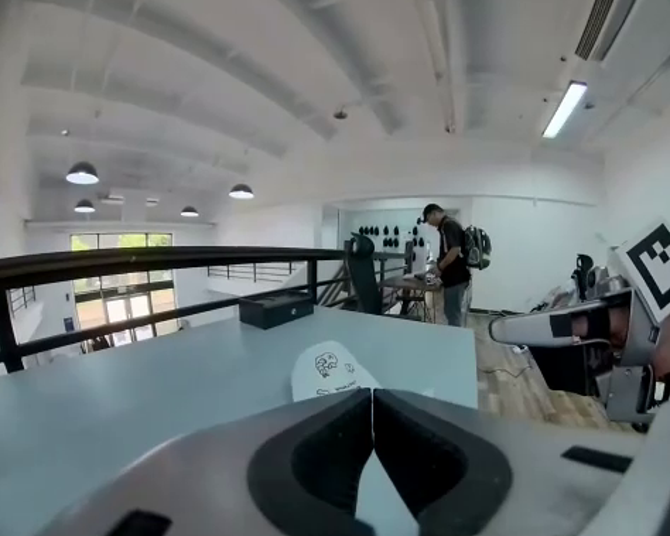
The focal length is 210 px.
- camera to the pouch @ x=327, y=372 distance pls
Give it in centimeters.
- 31.7 centimeters.
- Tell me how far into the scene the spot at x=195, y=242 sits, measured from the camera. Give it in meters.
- 5.778 meters.
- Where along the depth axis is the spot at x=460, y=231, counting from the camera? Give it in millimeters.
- 1926 millimeters.
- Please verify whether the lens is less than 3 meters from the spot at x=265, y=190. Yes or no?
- No.
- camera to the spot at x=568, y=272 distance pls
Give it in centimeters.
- 249.9 centimeters.
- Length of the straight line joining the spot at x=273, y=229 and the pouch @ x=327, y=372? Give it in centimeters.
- 580.4 centimeters.
